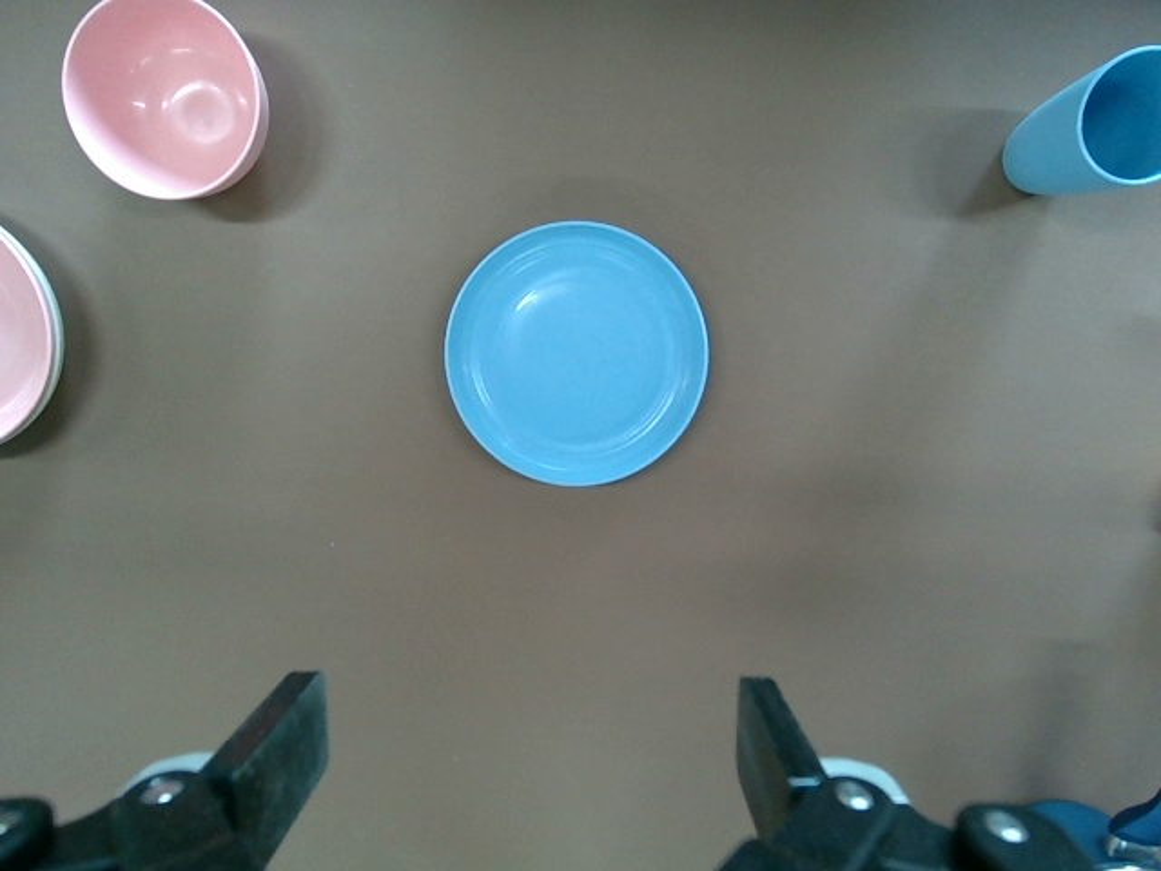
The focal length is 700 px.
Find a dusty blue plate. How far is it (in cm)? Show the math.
Position in the image: (577, 352)
Opposite edges: (445, 354), (710, 354)
Size in the image = 710 - 445 = 265 px
Actual size ≈ 20.2 cm
Distance = focal length * actual size / size in the image = 700 * 20.2 / 265 = 53.4 cm
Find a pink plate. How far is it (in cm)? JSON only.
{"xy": [15, 336], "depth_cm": 54.9}
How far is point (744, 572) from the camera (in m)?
0.579
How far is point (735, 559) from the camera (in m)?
0.577
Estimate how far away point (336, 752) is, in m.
0.615
